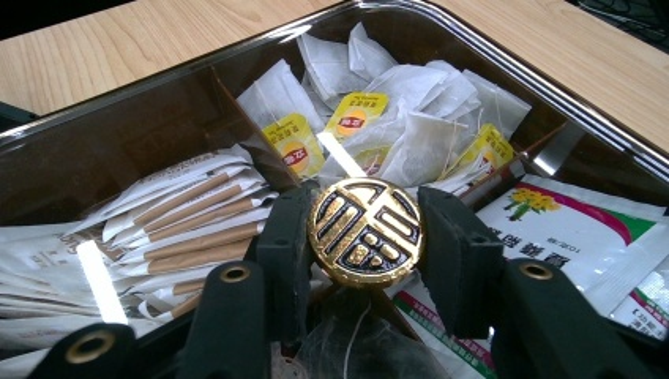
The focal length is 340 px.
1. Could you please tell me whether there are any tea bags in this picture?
Yes, there are.
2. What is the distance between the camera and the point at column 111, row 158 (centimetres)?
17 centimetres.
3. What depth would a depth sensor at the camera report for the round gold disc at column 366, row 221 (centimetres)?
9 centimetres.
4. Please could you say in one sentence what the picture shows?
The picture shows a black gripper at a round gold knob above a divided box of tea bags, paper packets and sachets.
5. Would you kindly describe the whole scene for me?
A dark brown divided box sits on a light wood-grain surface, holding white tea bags with yellow tags, a stack of white and brown paper packets, and some white sachets with green and pink markings. In the foreground, two black gripper fingers are on either side of a round gold knob with a raised design.
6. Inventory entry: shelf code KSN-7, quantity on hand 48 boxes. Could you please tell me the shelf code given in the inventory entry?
The shelf code is KSN-7.
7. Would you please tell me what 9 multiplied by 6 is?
9 multiplied by 6 is 54.
